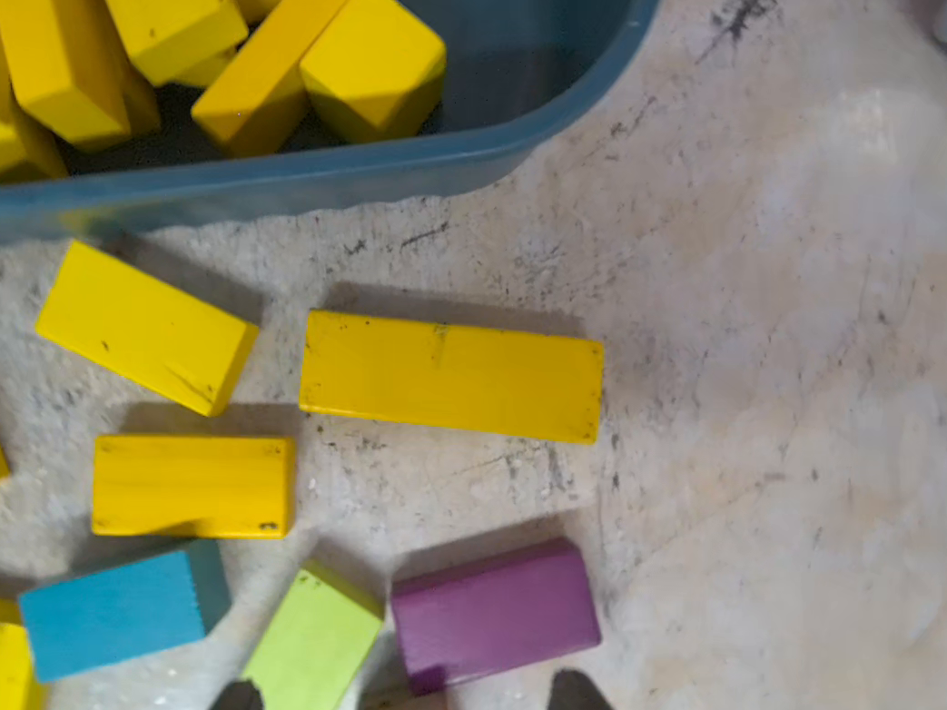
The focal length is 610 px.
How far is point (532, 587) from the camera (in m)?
0.182
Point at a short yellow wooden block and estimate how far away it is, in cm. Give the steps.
Position in the image: (384, 369)
Endpoints: (303, 359), (601, 393)
Span in pixels = √((601 − 303)² + (393 − 359)²) = 300 px
Actual span ≈ 9.0 cm
Depth = focal length × actual span / span in pixels = 610 × 9.0 / 300 = 18.3 cm
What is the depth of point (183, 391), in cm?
18.5
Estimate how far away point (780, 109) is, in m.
0.201
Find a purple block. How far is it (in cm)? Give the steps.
Position in the image: (493, 615)
Endpoints: (399, 641), (590, 589)
Span in pixels = √((590 − 399)² + (641 − 589)²) = 198 px
Actual span ≈ 5.9 cm
Depth = focal length × actual span / span in pixels = 610 × 5.9 / 198 = 18.2 cm
